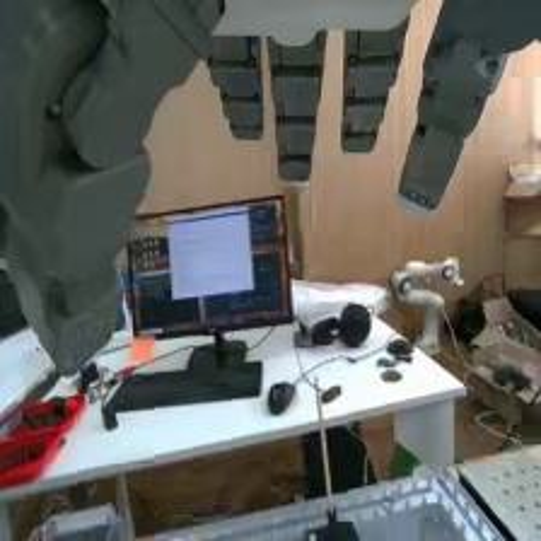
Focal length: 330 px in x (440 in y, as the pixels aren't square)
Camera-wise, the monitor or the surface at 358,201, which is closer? monitor
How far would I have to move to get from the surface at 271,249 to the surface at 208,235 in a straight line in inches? 8.4
